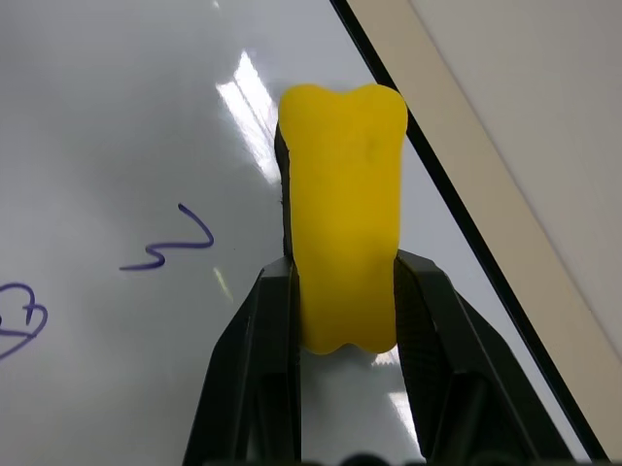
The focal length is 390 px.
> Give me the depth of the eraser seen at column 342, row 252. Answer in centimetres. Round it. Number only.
9
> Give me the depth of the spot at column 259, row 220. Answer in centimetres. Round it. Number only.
12
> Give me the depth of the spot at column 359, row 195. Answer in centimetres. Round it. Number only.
9
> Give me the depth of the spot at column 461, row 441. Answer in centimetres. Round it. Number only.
7
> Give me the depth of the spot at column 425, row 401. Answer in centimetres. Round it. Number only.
7
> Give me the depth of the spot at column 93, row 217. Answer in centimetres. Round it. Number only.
12
